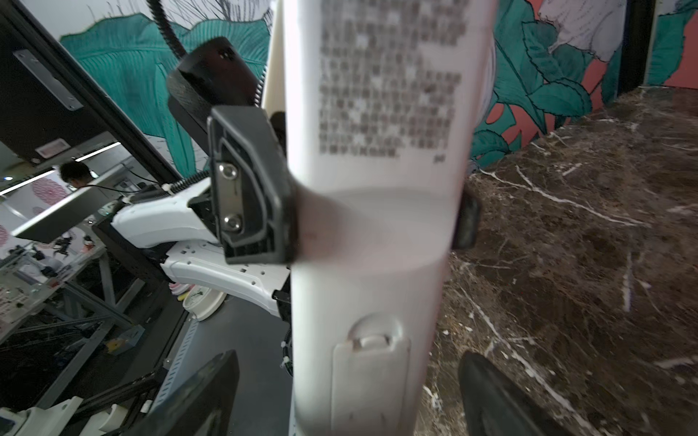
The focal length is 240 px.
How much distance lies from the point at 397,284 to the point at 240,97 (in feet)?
0.56

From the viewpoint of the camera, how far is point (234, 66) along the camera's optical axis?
0.17 metres

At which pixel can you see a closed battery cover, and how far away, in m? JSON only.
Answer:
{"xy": [369, 376], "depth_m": 0.078}

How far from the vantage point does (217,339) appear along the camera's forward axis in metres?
0.59

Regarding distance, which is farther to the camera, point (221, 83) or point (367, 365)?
point (221, 83)

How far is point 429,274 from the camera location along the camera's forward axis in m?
0.07

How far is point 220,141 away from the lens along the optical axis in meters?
0.10

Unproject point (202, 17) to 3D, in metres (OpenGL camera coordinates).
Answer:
(-0.267, 0.363, -0.454)

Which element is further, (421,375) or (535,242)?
(535,242)

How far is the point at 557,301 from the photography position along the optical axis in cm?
31.5

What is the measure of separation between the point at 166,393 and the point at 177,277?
342mm

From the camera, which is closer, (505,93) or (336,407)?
(336,407)

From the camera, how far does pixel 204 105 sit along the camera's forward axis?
0.17 meters

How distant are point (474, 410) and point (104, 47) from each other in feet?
2.34

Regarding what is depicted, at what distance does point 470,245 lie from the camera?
0.07 m

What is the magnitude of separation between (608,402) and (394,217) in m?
0.34

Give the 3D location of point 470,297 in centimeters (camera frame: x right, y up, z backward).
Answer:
(19.0, -10.2, -37.3)

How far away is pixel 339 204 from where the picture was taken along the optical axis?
0.06 metres
